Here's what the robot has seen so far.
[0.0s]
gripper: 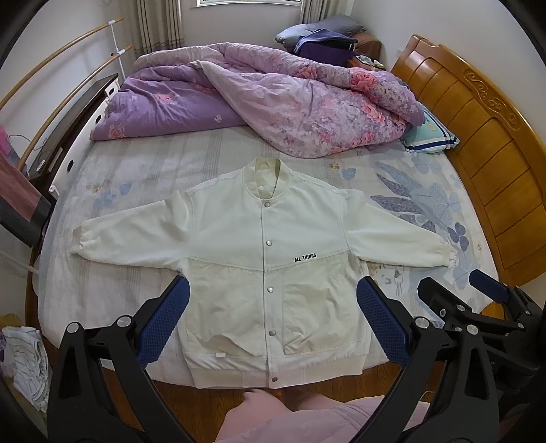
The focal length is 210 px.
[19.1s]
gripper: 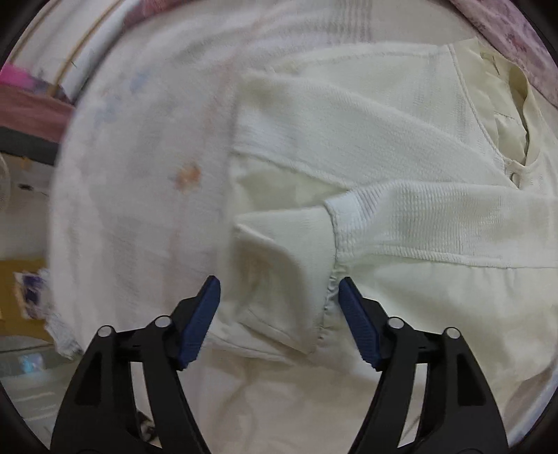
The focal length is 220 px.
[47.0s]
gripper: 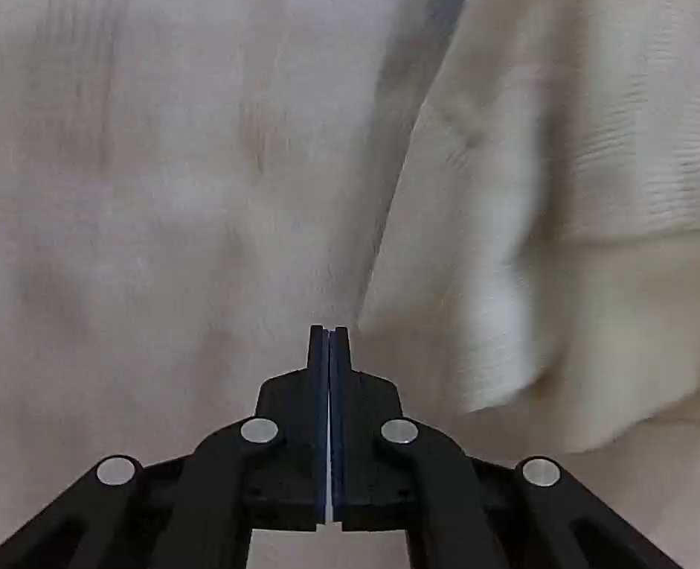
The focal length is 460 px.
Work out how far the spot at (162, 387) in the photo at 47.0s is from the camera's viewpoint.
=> 19.1 cm
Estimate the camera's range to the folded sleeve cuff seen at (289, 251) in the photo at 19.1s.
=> 11.6 cm
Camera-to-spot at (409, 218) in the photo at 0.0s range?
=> 68.5 cm
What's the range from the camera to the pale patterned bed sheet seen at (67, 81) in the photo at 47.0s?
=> 15.7 cm
